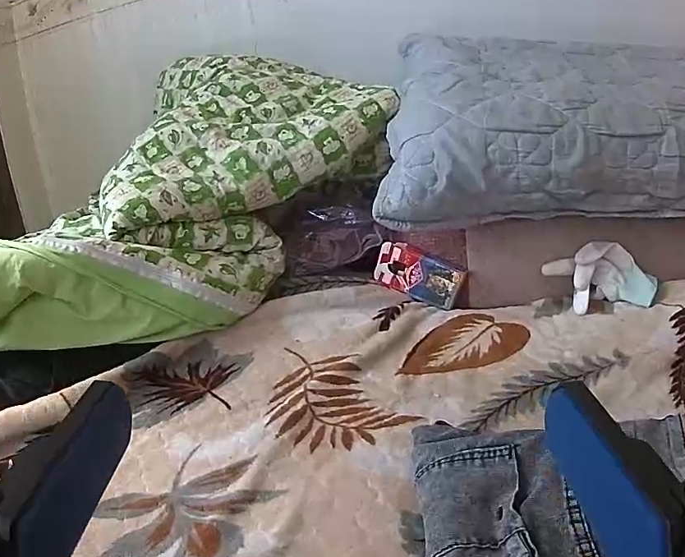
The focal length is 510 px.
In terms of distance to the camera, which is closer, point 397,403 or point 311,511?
point 311,511

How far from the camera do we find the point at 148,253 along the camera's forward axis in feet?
1.80

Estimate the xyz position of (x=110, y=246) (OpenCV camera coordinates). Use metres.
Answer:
(-0.264, -0.033, 0.531)

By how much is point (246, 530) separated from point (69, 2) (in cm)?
106.1

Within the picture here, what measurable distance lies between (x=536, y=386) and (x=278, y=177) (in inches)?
15.63

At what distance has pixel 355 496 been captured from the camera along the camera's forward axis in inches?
15.27

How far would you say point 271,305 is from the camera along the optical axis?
0.63 meters

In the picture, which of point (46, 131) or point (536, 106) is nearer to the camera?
point (536, 106)

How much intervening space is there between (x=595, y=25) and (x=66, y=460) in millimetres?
975

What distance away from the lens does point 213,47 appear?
86.8cm

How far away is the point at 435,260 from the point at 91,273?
429 millimetres

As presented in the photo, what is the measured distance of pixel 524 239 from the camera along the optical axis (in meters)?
0.63

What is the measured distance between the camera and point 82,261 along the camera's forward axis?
1.685 feet

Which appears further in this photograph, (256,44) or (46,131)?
(46,131)

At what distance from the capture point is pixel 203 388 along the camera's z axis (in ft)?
1.73

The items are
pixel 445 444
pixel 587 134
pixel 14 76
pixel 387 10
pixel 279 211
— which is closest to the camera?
pixel 445 444

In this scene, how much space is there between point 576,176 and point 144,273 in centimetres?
50.4

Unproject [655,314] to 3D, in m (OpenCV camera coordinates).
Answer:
(0.406, 0.053, 0.563)

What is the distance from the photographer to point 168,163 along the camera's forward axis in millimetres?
610

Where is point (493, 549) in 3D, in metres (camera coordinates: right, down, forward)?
(0.094, 0.171, 0.273)

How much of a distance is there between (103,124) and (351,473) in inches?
36.16

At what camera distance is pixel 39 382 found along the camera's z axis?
482 millimetres

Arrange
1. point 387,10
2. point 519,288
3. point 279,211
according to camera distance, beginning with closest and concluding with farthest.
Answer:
point 519,288
point 279,211
point 387,10
